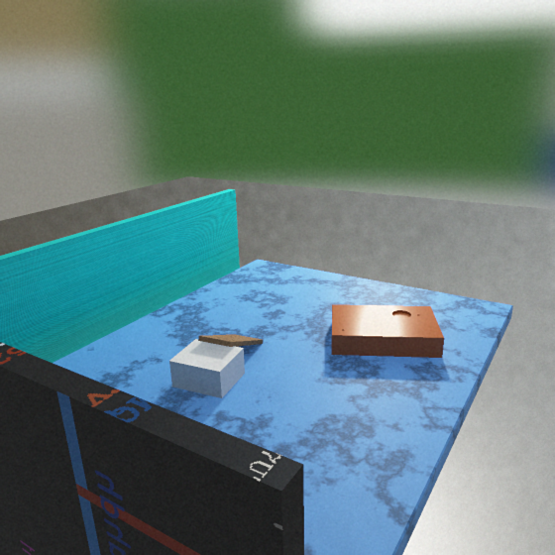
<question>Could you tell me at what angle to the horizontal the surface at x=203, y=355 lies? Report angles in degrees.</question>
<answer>0</answer>
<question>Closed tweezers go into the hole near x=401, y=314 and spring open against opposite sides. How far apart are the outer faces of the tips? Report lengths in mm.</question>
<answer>34</answer>
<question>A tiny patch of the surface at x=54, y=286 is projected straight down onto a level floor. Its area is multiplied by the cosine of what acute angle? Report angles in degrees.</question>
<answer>90</answer>
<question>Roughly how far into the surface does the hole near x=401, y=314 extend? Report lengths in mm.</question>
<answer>5</answer>
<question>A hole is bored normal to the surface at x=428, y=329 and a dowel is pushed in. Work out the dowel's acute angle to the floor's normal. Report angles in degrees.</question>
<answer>0</answer>
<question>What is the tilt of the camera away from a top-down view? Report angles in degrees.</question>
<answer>69</answer>
